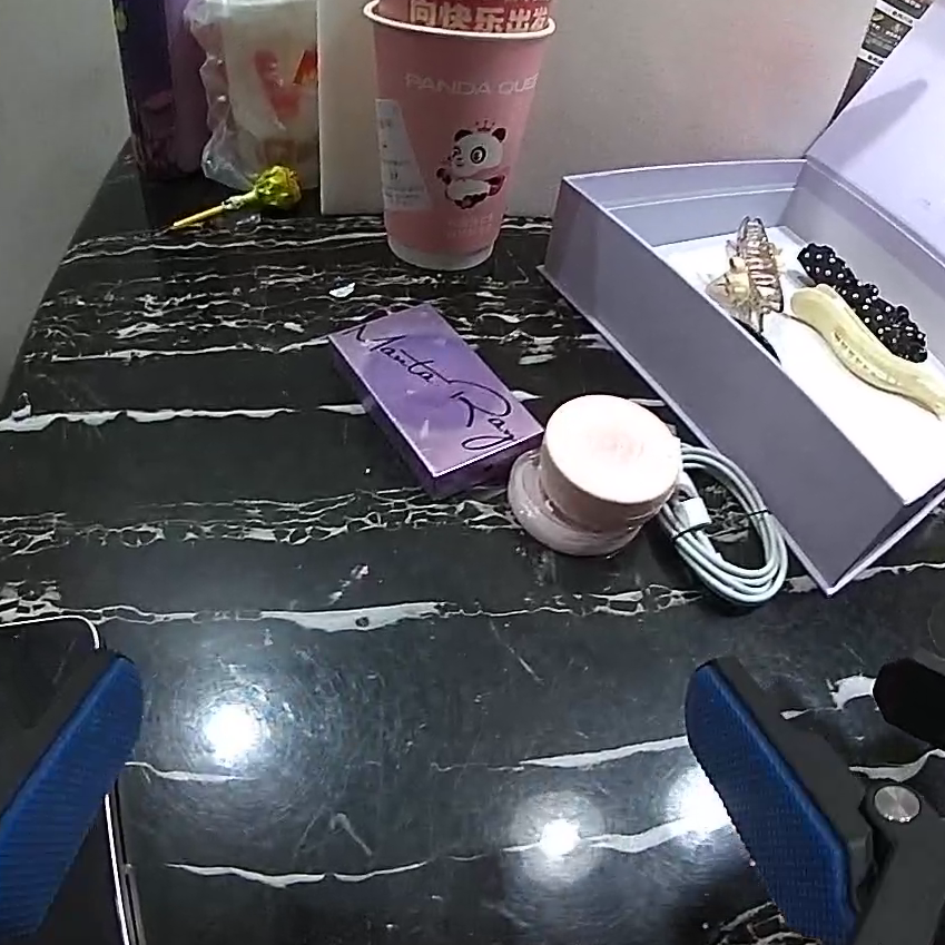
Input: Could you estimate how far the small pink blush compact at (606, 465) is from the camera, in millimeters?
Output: 228 mm
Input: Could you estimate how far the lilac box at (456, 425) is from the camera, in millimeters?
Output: 258 mm
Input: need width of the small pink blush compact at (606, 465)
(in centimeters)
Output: 4.6 cm
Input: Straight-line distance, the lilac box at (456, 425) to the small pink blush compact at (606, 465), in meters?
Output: 0.060 m
